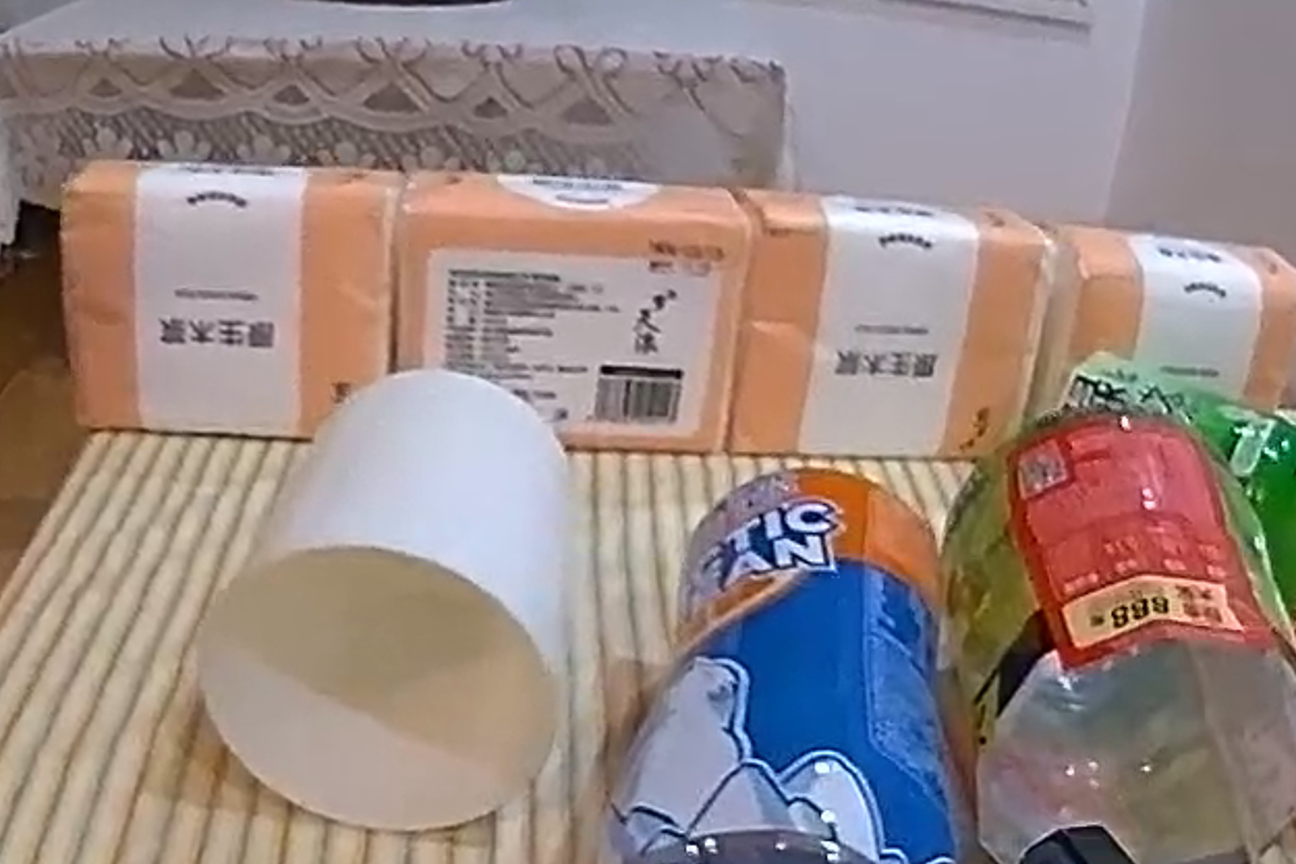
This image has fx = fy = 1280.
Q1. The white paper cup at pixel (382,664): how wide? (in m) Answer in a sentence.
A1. The width across the white paper cup at pixel (382,664) works out to 0.070 m.

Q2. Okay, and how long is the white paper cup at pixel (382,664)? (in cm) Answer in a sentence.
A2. The object referred to as the white paper cup at pixel (382,664) is roughly 10.8 cm long.

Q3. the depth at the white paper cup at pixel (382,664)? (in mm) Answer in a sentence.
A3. Seen from the camera, the white paper cup at pixel (382,664) lies at a depth of 259 mm.

